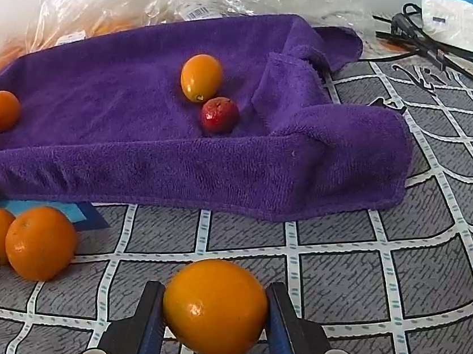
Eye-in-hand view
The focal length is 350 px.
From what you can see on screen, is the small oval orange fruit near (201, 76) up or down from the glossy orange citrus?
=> Up
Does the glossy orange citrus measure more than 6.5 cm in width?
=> Nope
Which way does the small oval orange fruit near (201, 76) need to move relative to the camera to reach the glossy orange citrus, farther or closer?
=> Closer
